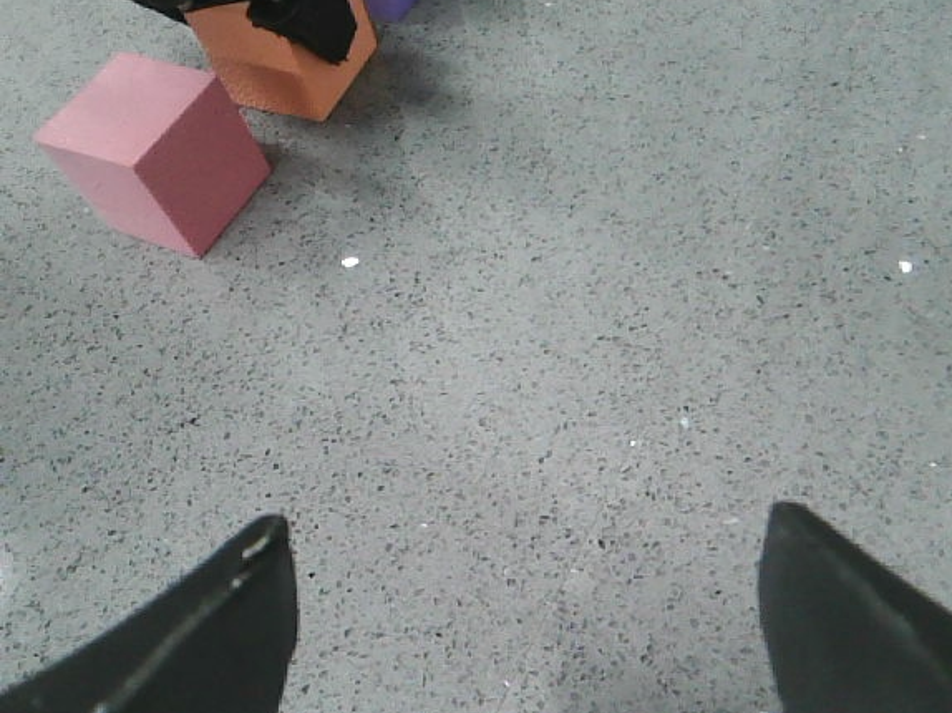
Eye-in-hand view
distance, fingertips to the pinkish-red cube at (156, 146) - 29.6 cm.
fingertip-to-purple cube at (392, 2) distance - 40.6 cm.
